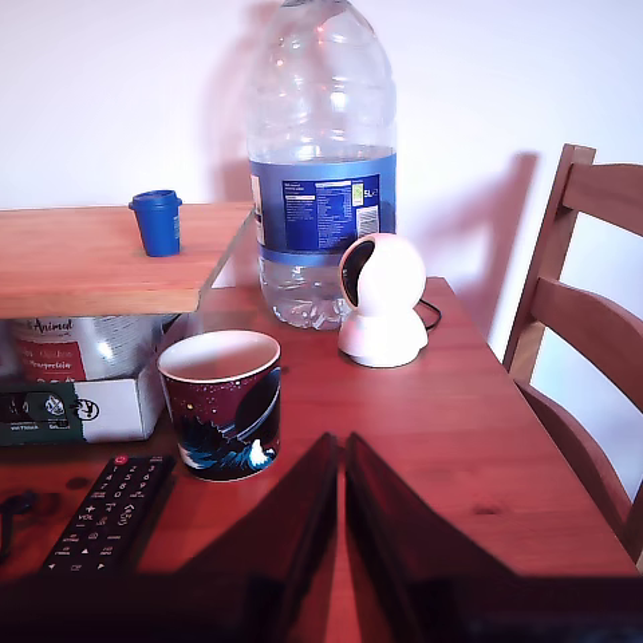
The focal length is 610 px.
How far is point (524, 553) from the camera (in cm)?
35.8
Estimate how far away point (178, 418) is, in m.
0.415
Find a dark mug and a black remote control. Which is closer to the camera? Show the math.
Dark mug: at (219, 449), depth: about 41.6 cm
Black remote control: at (94, 543), depth: about 34.0 cm
Comparison: 34.0 < 41.6
Closer: black remote control
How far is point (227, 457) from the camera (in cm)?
42.0
